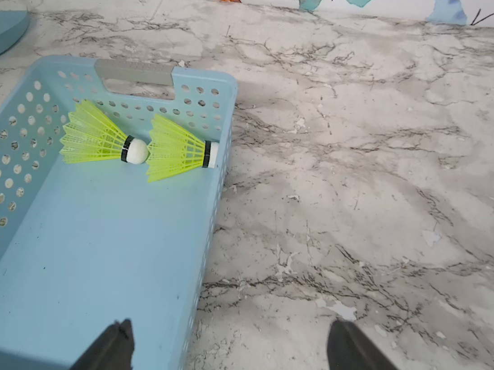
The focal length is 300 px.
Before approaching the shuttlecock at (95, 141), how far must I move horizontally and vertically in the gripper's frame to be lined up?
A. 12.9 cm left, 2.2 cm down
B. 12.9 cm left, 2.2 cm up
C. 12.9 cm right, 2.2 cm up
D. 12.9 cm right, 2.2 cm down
A.
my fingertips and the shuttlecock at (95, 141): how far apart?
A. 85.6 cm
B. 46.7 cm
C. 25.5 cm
C.
